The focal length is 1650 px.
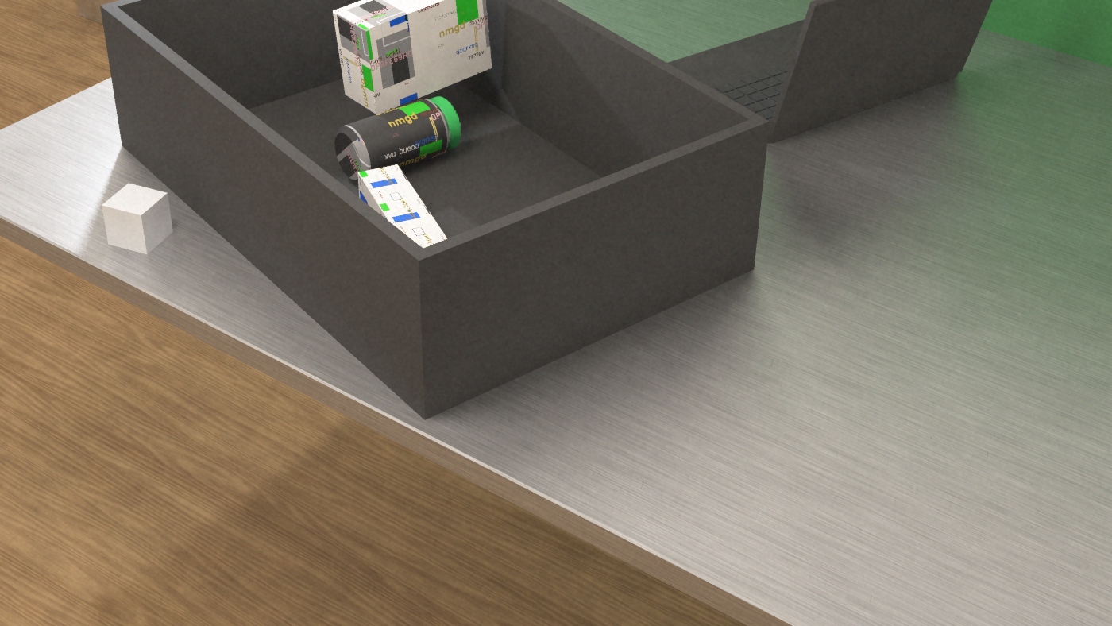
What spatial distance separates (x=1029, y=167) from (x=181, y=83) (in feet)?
3.031

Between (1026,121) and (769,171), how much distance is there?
13.24 inches

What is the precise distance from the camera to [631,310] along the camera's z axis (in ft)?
5.152

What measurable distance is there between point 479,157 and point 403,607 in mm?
745

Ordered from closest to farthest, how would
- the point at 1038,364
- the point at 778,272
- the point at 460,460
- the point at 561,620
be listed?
1. the point at 460,460
2. the point at 1038,364
3. the point at 778,272
4. the point at 561,620

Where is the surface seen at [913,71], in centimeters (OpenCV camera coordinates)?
(42.0, -28.4, 193.8)

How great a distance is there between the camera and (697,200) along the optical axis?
5.096 ft

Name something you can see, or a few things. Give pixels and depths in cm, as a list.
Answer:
- box (409, 48): 176.3 cm
- laptop (841, 59): 182.9 cm

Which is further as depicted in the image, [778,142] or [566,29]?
[778,142]

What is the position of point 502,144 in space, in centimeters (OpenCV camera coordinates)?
(-6.0, -18.9, 185.2)

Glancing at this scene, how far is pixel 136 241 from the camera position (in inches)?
65.40

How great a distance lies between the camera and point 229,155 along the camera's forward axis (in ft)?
5.265

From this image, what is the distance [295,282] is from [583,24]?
1.362 feet

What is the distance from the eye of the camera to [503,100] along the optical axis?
74.93 inches

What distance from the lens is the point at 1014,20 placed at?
208.8 centimetres

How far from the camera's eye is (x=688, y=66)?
1996 millimetres

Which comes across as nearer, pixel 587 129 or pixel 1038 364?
pixel 1038 364

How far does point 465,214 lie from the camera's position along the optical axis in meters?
1.733
